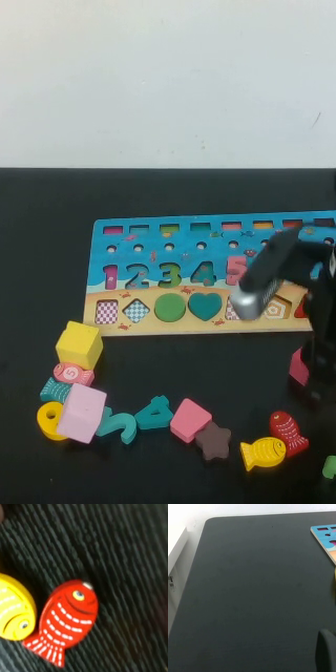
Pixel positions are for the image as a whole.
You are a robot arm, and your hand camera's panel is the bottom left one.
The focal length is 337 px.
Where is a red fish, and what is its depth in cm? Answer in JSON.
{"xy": [66, 622], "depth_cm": 15.6}
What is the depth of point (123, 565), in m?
0.156
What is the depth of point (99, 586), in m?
0.161
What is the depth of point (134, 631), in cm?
16.8
